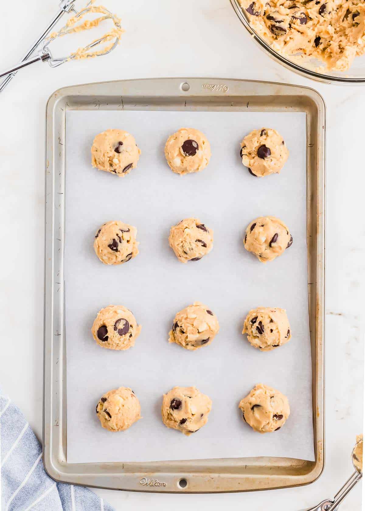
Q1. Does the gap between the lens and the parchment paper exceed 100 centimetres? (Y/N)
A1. N.

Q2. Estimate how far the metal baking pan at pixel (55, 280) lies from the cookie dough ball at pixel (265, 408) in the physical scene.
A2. Around 25.6 centimetres.

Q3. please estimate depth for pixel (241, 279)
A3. Around 66.0 centimetres.

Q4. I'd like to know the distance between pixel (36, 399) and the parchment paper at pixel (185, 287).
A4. Around 20.1 centimetres.

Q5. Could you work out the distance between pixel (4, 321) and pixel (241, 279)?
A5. Around 26.3 centimetres.

